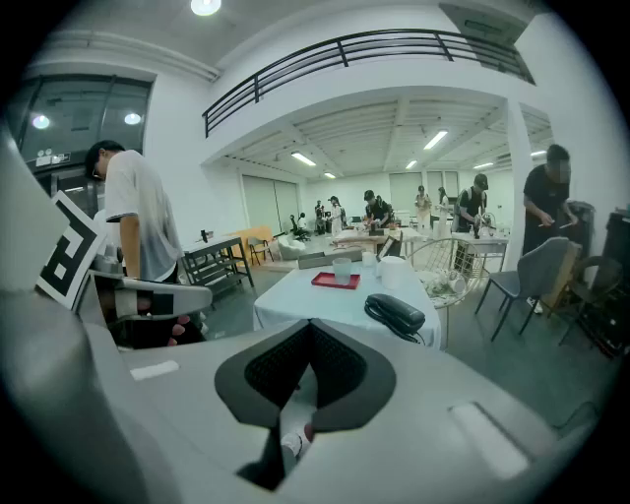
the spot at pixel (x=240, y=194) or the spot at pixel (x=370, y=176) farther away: spot at pixel (x=370, y=176)
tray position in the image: (x=330, y=282)
